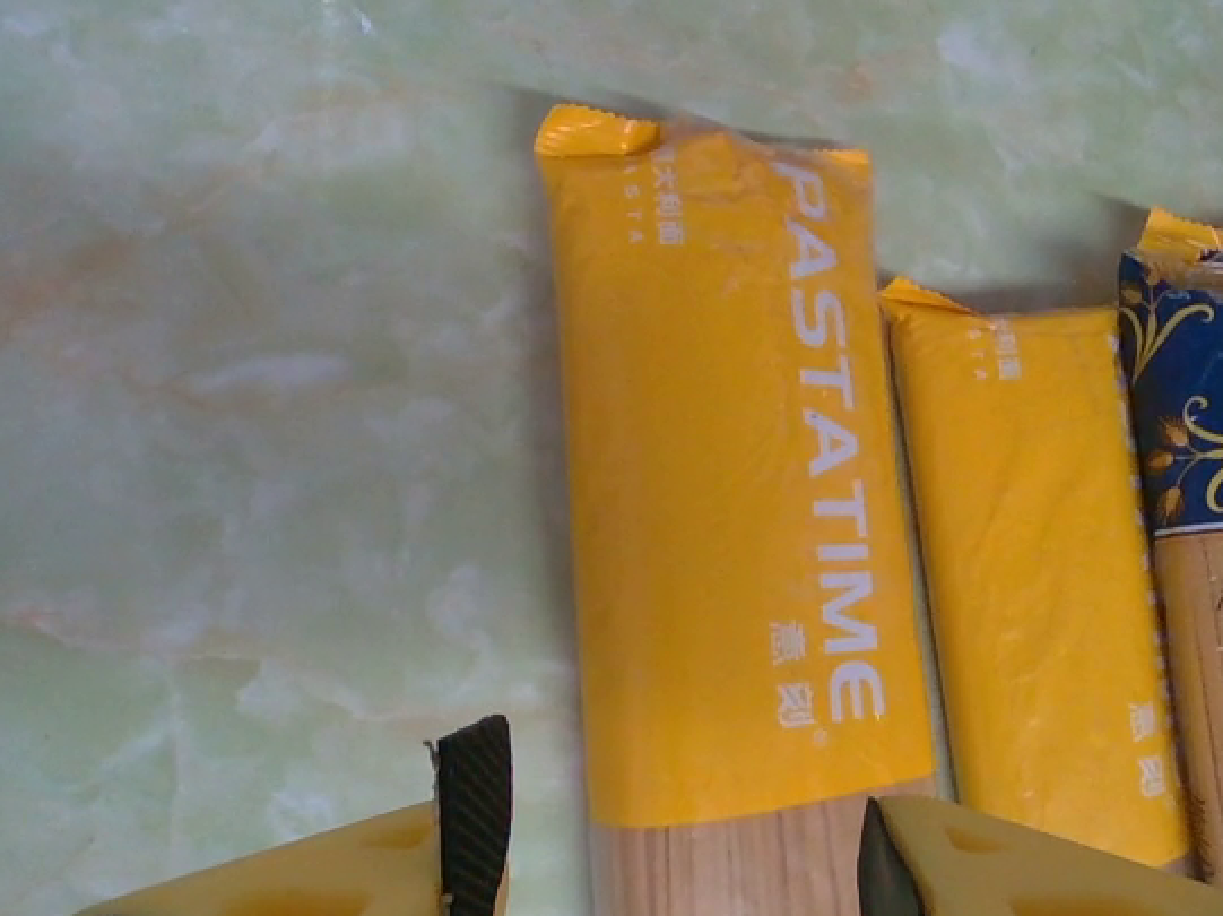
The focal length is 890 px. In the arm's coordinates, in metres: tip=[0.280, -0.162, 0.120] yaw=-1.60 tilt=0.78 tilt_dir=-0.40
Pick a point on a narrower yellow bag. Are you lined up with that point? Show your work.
Narrower yellow bag: at (1041, 577)
Where the gripper would land if lowered vertically: (523, 735)
Offset right in the picture ≈ 0.117 m
Offset up in the picture ≈ 0.037 m
Picture right, in the arm's axes = (cos(yaw), sin(yaw)) = (cos(-1.60), sin(-1.60)) = (-0.029, -1.000)
Picture up, in the arm's axes = (-sin(yaw), cos(yaw)) = (1.000, -0.029)
Move = offset right * picture right + offset up * picture up = 0.117 * (-0.029, -1.000) + 0.037 * (1.000, -0.029) = (0.034, -0.118) m
Target = tip + move = (0.280, -0.162) + (0.034, -0.118) = (0.314, -0.280) m
Distance to move = sqrt(0.034^2 + (-0.118)^2) = 0.123 m
Lined up (within 0.02 m)? 0.123 >= 0.02, so no
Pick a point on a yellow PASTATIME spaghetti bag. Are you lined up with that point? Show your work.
Yellow PASTATIME spaghetti bag: at (724, 464)
Where the gripper would land if lowered vertically: (523, 735)
Offset right in the picture ≈ 0.034 m
Offset up in the picture ≈ 0.057 m
Picture right, in the arm's axes = (cos(yaw), sin(yaw)) = (cos(-1.60), sin(-1.60)) = (-0.029, -1.000)
Picture up, in the arm's axes = (-sin(yaw), cos(yaw)) = (1.000, -0.029)
Move = offset right * picture right + offset up * picture up = 0.034 * (-0.029, -1.000) + 0.057 * (1.000, -0.029) = (0.056, -0.036) m
Target = tip + move = (0.280, -0.162) + (0.056, -0.036) = (0.336, -0.198) m
Distance to move = sqrt(0.056^2 + (-0.036)^2) = 0.067 m
Lined up (within 0.02 m)? 0.067 >= 0.02, so no
